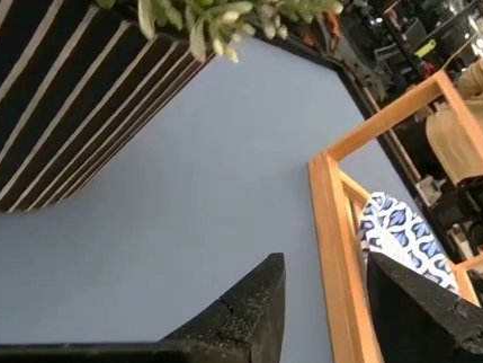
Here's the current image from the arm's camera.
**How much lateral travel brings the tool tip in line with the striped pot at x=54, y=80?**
left 7.8 cm

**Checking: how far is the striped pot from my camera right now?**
10.3 cm

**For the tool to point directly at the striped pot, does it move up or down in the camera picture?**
up

